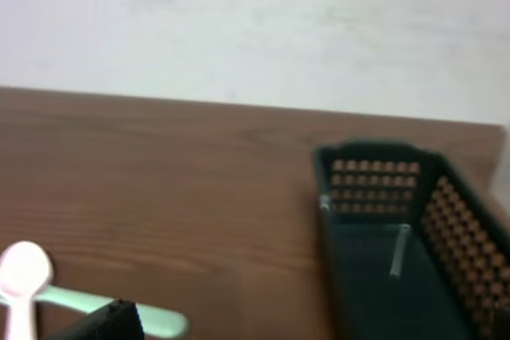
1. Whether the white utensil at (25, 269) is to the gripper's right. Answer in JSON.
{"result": false}
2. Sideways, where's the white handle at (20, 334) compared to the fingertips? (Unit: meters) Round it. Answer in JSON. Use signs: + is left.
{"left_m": 0.19}
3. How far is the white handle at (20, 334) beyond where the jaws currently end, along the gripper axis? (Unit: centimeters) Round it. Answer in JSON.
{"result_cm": 11}
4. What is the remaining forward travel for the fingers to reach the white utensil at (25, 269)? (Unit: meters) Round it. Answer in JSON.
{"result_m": 0.16}
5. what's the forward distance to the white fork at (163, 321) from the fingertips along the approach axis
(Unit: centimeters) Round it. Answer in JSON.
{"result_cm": 13}
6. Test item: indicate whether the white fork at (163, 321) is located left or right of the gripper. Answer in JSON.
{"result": "left"}
